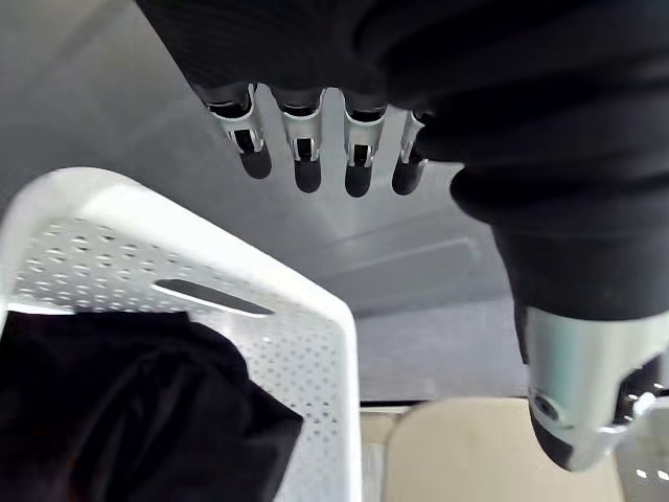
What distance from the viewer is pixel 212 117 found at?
0.446 feet

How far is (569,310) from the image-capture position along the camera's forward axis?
2.53 inches

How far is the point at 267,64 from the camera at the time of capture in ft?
0.208

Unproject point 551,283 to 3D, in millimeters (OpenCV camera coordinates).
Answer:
(41, 5, 62)

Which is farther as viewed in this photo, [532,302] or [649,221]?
[532,302]

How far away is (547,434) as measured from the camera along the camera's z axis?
0.092 meters

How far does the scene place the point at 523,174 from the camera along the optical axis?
5.0 cm

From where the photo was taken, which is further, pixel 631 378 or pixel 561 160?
pixel 631 378

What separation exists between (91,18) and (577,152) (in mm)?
144

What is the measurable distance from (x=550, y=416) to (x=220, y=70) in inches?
4.79

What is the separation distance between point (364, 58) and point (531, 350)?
78mm

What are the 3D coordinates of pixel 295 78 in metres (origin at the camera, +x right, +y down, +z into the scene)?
(-0.010, -0.037, 0.065)

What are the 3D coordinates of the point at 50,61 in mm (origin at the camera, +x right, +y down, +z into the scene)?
(-106, -72, 113)

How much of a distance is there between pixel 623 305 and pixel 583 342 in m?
0.014

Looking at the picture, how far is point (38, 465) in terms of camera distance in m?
0.111

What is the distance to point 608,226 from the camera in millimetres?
47

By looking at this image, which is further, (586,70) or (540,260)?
(540,260)

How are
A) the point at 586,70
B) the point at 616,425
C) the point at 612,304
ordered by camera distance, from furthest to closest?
the point at 616,425, the point at 612,304, the point at 586,70

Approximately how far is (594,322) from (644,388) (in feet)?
0.073

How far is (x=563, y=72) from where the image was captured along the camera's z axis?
0.038 metres

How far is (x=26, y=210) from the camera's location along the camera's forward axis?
8.6cm

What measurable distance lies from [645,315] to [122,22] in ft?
0.532

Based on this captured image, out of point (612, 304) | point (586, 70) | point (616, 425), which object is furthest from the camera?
point (616, 425)
